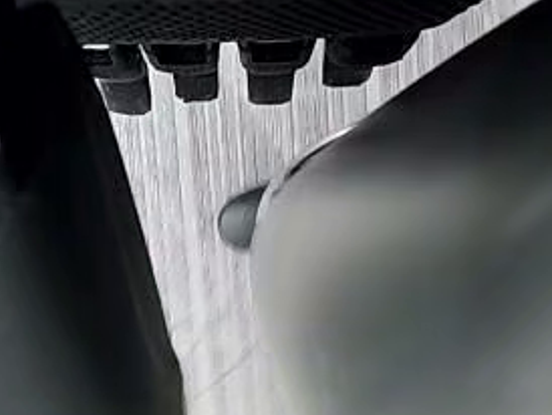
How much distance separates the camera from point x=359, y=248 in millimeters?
89 millimeters

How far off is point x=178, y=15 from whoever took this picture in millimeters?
74 millimeters

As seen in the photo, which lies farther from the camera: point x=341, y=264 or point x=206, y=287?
point x=206, y=287

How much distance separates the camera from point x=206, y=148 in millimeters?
672 millimeters

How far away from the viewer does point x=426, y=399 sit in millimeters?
83 millimeters

